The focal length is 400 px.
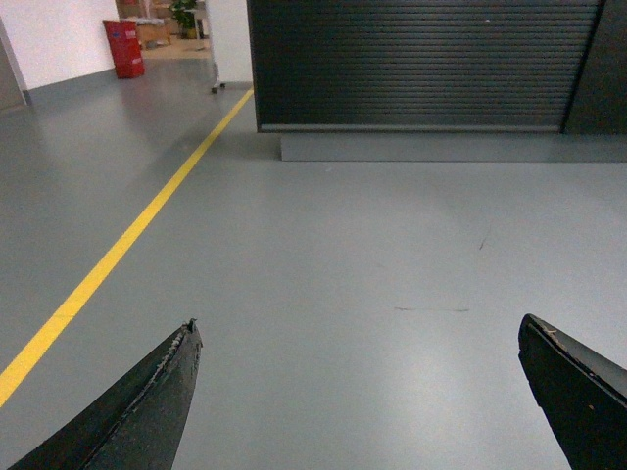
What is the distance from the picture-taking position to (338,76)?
1.556 m

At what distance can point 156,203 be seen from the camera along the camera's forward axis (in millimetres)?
1465

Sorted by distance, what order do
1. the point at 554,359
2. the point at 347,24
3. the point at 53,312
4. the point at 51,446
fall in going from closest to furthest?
the point at 51,446
the point at 554,359
the point at 53,312
the point at 347,24

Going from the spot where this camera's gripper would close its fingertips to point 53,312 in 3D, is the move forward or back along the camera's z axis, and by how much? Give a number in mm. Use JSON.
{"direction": "forward", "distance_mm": 850}

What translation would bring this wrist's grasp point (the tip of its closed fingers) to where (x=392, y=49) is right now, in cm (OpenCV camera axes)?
(25.5, -76.5, 140.8)

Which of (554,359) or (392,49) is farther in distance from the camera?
(392,49)

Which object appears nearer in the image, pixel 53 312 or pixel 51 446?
pixel 51 446

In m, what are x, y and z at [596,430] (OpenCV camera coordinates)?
(0.052, 0.036, 0.075)

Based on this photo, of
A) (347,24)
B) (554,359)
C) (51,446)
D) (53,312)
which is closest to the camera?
(51,446)

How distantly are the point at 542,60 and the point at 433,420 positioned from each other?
4.850 feet

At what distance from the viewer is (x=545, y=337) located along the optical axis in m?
0.089

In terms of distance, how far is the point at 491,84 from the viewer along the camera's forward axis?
1574 millimetres

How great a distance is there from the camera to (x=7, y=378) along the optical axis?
78.6 cm

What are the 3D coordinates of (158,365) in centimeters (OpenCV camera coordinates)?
(-3.4, 2.5, 8.1)

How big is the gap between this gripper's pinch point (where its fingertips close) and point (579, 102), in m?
1.928

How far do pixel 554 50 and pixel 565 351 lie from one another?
6.002 ft

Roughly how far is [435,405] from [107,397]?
75.3 cm

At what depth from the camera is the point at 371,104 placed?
1.606m

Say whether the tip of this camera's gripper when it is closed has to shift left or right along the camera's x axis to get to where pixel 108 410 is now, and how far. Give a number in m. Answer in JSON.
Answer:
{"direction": "left", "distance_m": 0.047}

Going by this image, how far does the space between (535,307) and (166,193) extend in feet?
4.322

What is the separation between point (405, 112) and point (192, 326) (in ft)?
5.454

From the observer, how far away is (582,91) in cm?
158.7

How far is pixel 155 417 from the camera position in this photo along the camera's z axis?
7.8 cm

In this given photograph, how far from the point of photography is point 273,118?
1639 mm

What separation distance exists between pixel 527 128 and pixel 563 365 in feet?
6.044

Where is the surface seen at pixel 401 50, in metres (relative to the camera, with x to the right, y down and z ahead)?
(0.298, -0.740, 1.510)
